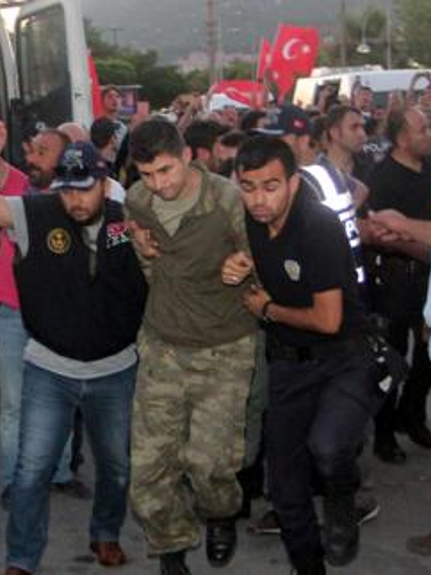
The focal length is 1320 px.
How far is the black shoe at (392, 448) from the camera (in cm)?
757.0
